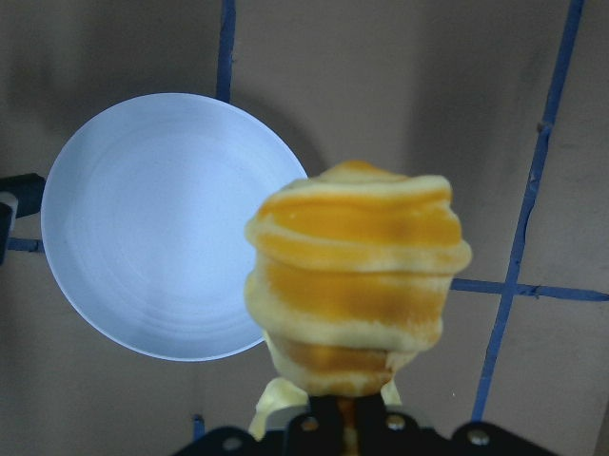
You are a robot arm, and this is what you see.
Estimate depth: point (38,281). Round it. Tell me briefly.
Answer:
The depth is 35 centimetres.
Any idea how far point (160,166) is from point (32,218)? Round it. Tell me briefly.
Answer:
I'd say 11 centimetres.
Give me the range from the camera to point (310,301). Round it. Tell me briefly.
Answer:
Somewhere near 12 centimetres.
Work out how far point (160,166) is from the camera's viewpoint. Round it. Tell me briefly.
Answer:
I'd estimate 33 centimetres.
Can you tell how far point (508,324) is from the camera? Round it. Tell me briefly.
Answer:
I'd say 38 centimetres.
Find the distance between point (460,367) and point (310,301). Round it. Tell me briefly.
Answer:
Estimated: 32 centimetres.
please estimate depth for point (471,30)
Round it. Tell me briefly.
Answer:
Its depth is about 31 centimetres.
